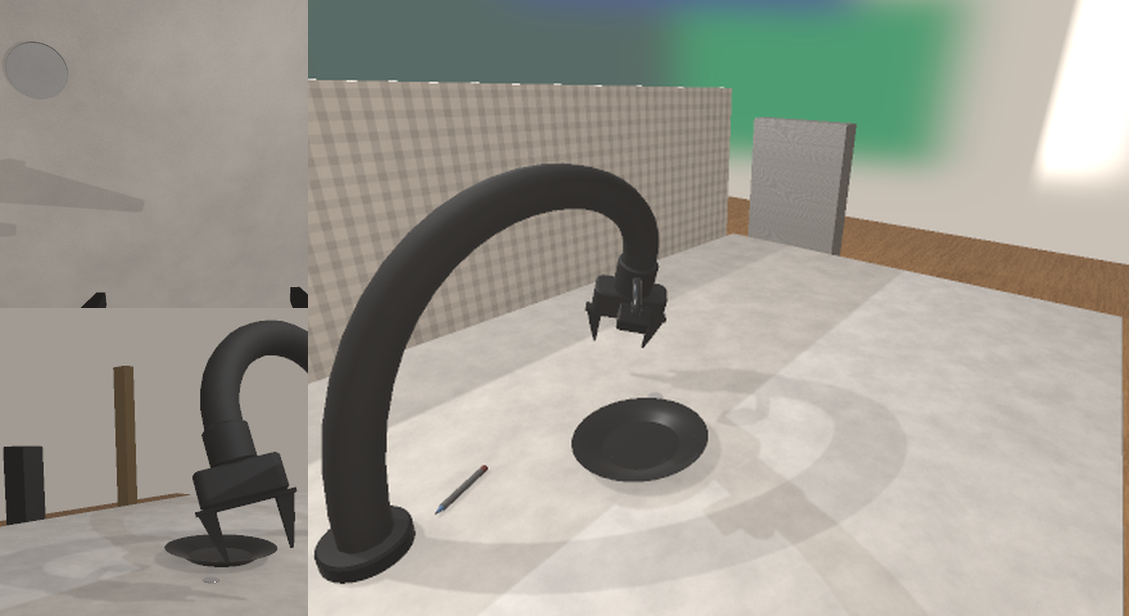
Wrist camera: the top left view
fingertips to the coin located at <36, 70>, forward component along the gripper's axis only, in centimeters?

1.9 centimeters.

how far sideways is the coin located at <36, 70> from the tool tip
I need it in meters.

Left by 0.067 meters.

